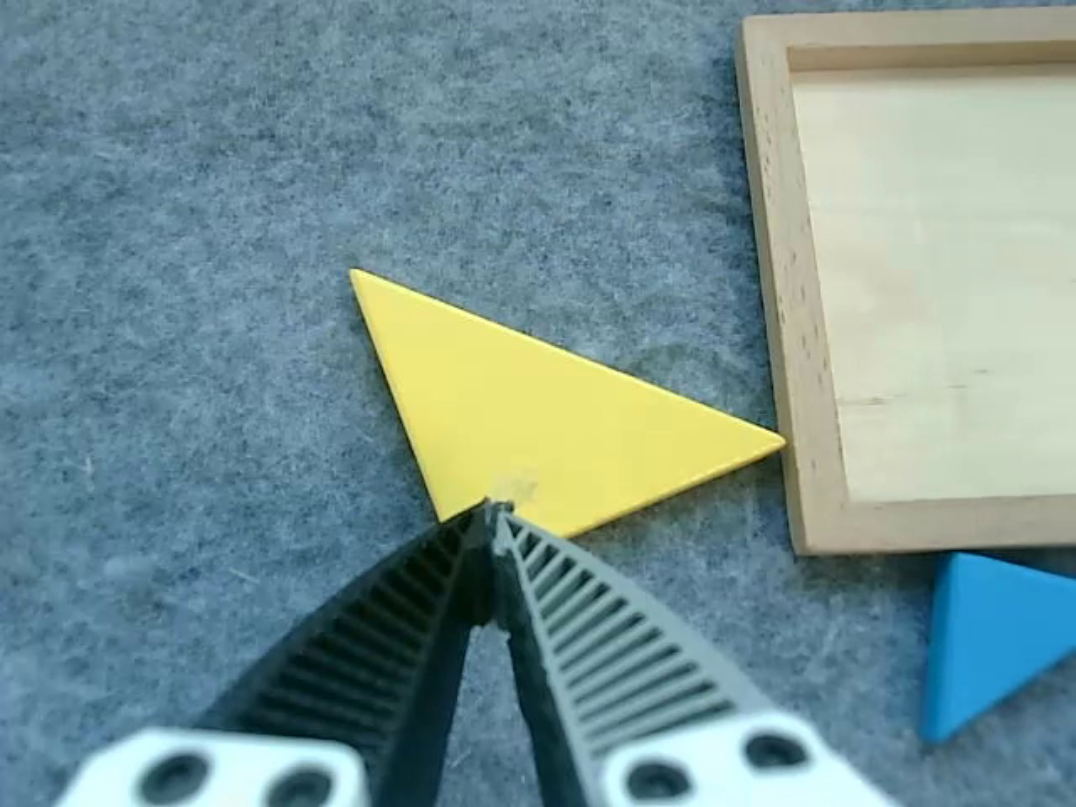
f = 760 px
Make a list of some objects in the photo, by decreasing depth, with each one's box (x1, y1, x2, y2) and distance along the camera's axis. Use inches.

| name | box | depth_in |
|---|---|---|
| wooden tray | [738, 8, 1076, 553] | 6.6 |
| yellow triangle block | [351, 271, 783, 536] | 5.7 |
| blue triangle block | [921, 553, 1076, 743] | 5.3 |

